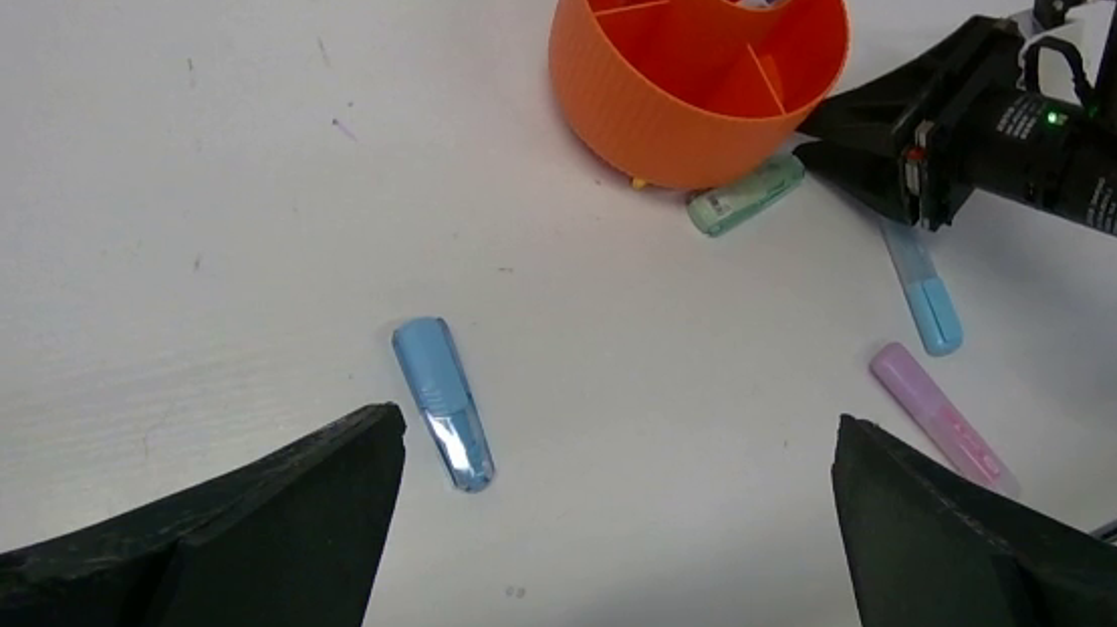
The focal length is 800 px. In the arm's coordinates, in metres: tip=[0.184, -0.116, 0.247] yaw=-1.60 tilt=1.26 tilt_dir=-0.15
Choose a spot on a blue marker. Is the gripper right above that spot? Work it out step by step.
Blue marker: pixel (934, 313)
Where the gripper would land: (457, 549)
Error right in the picture ≈ 0.270 m
Error up in the picture ≈ 0.148 m
Picture right, in the arm's axes = (cos(yaw), sin(yaw)) = (cos(-1.60), sin(-1.60)) = (-0.029, -1.000)
Picture up, in the arm's axes = (-sin(yaw), cos(yaw)) = (1.000, -0.029)
Move = error right × picture right + error up × picture up = 0.270 × (-0.029, -1.000) + 0.148 × (1.000, -0.029) = (0.140, -0.274) m
New position = tip + move = (0.184, -0.116) + (0.140, -0.274) = (0.324, -0.390) m
Length of the move = √(0.140² + (-0.274)²) = 0.308 m
Lined up (within 0.02 m)? 0.308 ≥ 0.02, so no
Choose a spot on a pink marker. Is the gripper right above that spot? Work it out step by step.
Pink marker: pixel (898, 371)
Where the gripper would land: (457, 549)
Error right in the picture ≈ 0.239 m
Error up in the picture ≈ 0.107 m
Picture right, in the arm's axes = (cos(yaw), sin(yaw)) = (cos(-1.60), sin(-1.60)) = (-0.029, -1.000)
Picture up, in the arm's axes = (-sin(yaw), cos(yaw)) = (1.000, -0.029)
Move = error right × picture right + error up × picture up = 0.239 × (-0.029, -1.000) + 0.107 × (1.000, -0.029) = (0.100, -0.242) m
New position = tip + move = (0.184, -0.116) + (0.100, -0.242) = (0.284, -0.358) m
Length of the move = √(0.100² + (-0.242)²) = 0.262 m
Lined up (within 0.02 m)? 0.262 ≥ 0.02, so no
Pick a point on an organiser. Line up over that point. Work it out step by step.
Organiser: pixel (747, 75)
Where the gripper would land: (457, 549)
Error right in the picture ≈ 0.111 m
Error up in the picture ≈ 0.226 m
Picture right, in the arm's axes = (cos(yaw), sin(yaw)) = (cos(-1.60), sin(-1.60)) = (-0.029, -1.000)
Picture up, in the arm's axes = (-sin(yaw), cos(yaw)) = (1.000, -0.029)
Move = error right × picture right + error up × picture up = 0.111 × (-0.029, -1.000) + 0.226 × (1.000, -0.029) = (0.223, -0.118) m
New position = tip + move = (0.184, -0.116) + (0.223, -0.118) = (0.407, -0.234) m
Length of the move = √(0.223² + (-0.118)²) = 0.252 m
Lined up before the move (within 0.02 m)? 0.252 ≥ 0.02, so no
